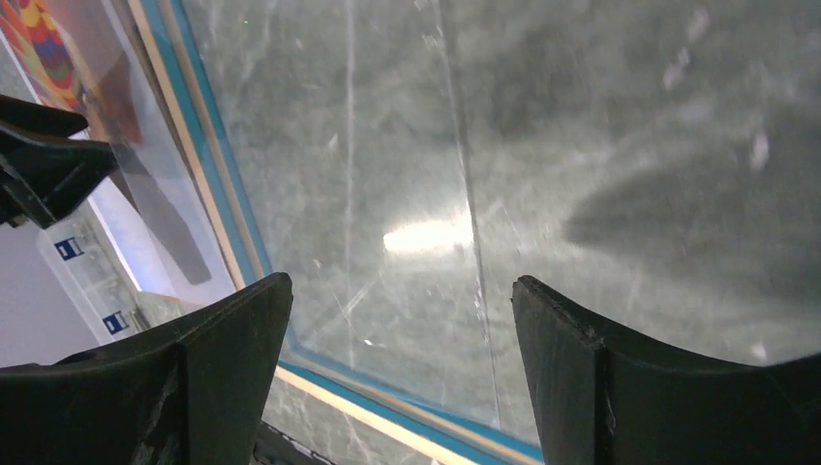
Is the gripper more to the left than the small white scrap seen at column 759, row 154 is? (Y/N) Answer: Y.
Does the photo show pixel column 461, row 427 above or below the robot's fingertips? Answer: Below.
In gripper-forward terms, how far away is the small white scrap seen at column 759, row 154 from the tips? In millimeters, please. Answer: 10 mm.
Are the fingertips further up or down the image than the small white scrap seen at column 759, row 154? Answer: Down.
